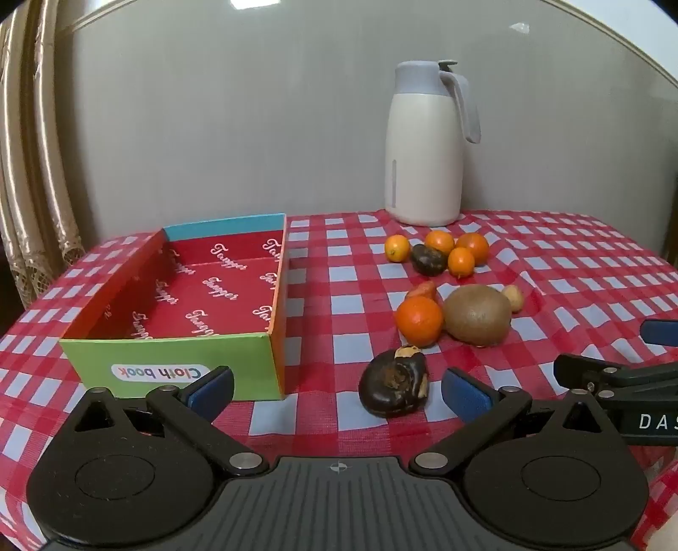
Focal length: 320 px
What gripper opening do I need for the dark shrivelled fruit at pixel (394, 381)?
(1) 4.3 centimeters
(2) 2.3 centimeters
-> (1)
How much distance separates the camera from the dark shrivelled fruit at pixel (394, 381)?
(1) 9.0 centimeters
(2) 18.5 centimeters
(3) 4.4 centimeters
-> (2)
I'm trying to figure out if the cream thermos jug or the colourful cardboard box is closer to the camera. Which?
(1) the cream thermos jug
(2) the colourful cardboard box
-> (2)
